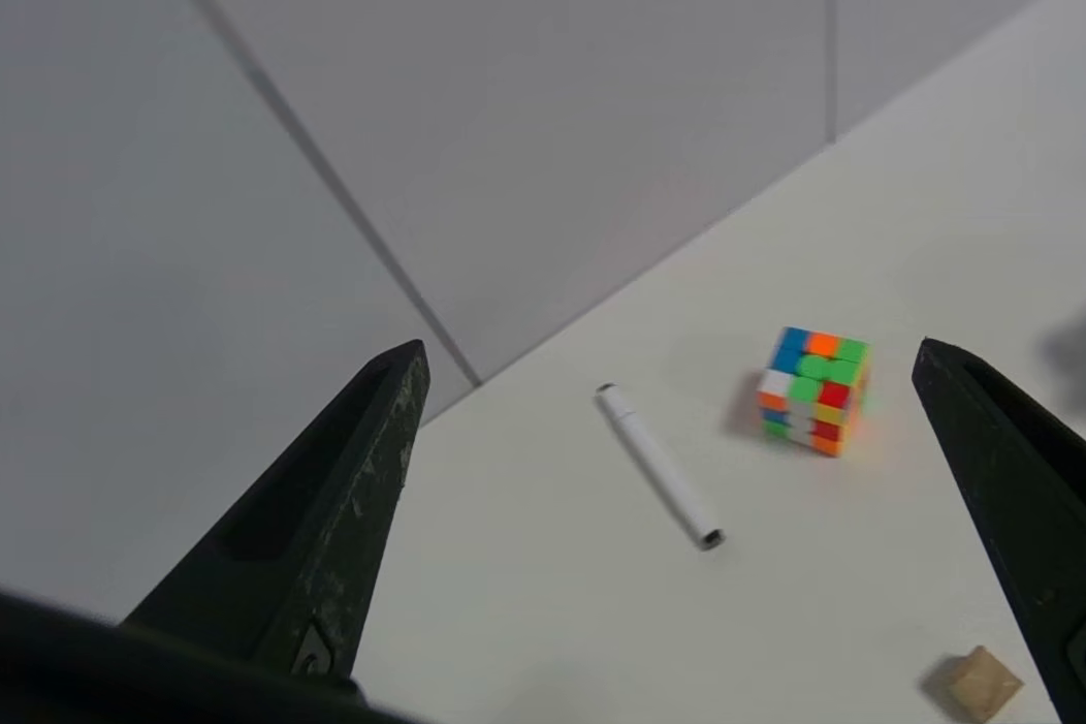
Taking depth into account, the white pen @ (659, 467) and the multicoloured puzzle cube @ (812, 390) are 12 centimetres apart.
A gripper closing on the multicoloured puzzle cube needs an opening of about 6 centimetres.
